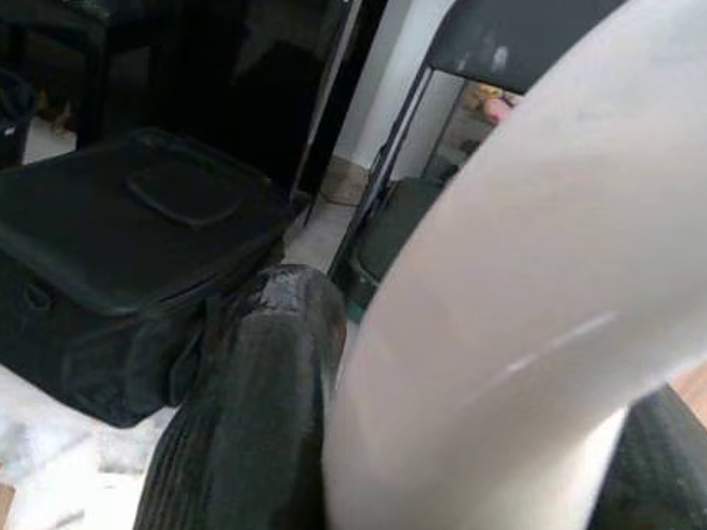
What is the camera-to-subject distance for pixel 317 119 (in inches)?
47.87

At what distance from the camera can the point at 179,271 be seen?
88.7cm

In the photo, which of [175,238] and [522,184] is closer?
[522,184]

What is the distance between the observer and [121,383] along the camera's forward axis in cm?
88.6

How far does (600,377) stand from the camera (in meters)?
0.07

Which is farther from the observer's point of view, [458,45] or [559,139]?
[458,45]

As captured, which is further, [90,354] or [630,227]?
[90,354]

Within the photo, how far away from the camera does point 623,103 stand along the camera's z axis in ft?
0.21

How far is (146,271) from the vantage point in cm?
86.2

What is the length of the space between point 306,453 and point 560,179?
0.118ft

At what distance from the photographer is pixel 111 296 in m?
0.80

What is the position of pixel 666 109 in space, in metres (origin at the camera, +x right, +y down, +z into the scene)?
(0.028, -0.014, 0.062)

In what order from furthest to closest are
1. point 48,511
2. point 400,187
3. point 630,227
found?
point 400,187, point 48,511, point 630,227

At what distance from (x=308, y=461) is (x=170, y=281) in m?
0.84

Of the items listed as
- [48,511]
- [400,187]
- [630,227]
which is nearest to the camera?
[630,227]

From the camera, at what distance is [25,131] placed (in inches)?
40.58

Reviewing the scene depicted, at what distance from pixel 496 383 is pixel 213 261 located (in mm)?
895

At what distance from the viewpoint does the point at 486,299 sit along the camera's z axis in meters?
0.07

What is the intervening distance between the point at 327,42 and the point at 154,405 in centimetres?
65.4

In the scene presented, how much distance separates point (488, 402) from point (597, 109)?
1.20 inches

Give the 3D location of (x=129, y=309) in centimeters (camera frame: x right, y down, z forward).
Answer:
(-27.7, 5.5, 80.1)

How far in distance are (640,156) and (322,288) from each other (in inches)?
1.81

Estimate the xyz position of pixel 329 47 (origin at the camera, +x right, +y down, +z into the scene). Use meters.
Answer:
(-0.040, -0.366, 1.114)
